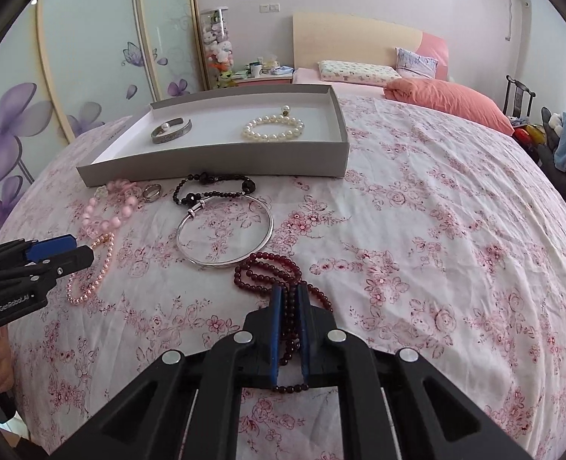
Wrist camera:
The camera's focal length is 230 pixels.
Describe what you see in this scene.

A bed with a floral cover has several pieces of jewellery spread across it, including beaded strands and a silver-coloured hoop, next to a grey and white tray holding a couple more pieces. A black gripper with blue tips reaches in from the bottom, over a dark red beaded strand, and part of another one shows at the left. Behind are pillows, a pale headboard and panels decorated with purple flowers and butterflies.

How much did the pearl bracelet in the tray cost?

The photo doesn't show what the pearl bracelet cost, so I can't tell.

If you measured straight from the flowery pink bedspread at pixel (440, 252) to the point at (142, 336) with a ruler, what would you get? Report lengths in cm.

20.4 centimetres.

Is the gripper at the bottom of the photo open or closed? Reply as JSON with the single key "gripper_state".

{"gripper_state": "closed"}

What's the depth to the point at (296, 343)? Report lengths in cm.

10.6 centimetres.

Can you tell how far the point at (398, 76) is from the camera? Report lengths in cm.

134.6 centimetres.

